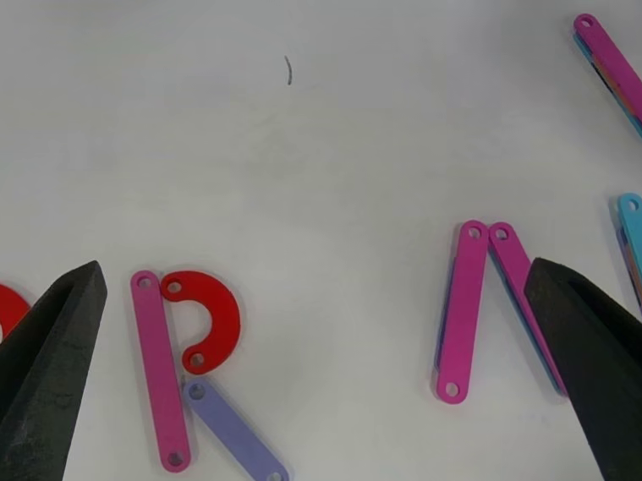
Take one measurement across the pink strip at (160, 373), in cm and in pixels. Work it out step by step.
Real size ≈ 13.0 cm
Edge pixels: (141, 270), (178, 471)
Apparent size = √((178 − 141)² + (471 − 270)²) = 204 px
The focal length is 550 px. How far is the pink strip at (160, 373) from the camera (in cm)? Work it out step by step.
Distance from the camera = focal length × real size / apparent size = 550 × 13.0 / 204 = 35.0 cm
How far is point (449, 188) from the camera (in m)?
0.412
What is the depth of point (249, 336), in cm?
36.1
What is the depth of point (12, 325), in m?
0.338
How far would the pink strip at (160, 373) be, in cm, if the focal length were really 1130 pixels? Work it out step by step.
Distance from the camera = focal length × real size / apparent size = 1130 × 13.0 / 204 = 72.0 cm
